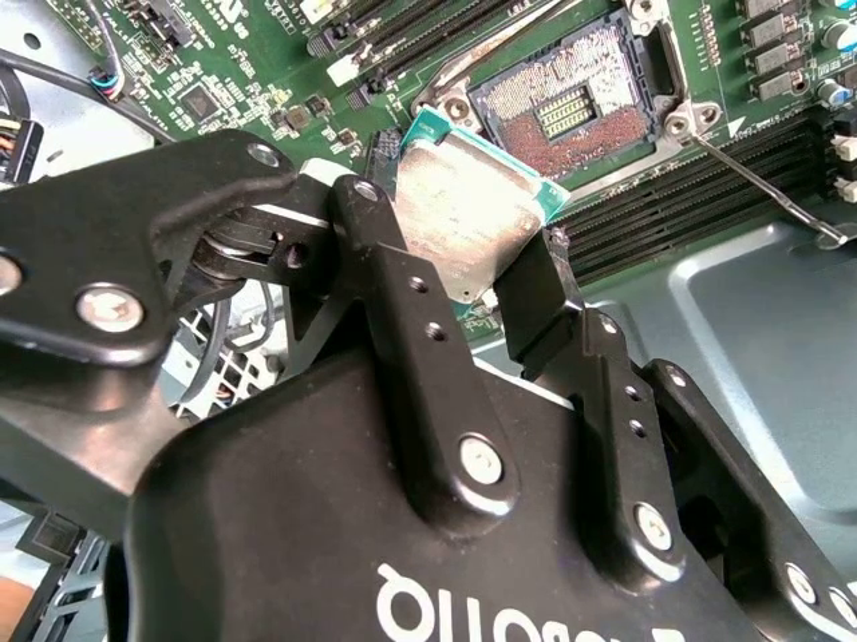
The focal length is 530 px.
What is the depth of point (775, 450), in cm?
17.3
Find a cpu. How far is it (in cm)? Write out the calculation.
Pixel: (469, 201)
Edges: (396, 173), (518, 250)
Span in pixels = √((518 - 396)² + (250 - 173)²) = 144 px
True span ≈ 4.2 cm
Distance = focal length × true span / span in pixels = 530 × 4.2 / 144 = 15.5 cm
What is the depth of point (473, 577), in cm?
6.3
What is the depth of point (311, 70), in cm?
19.4
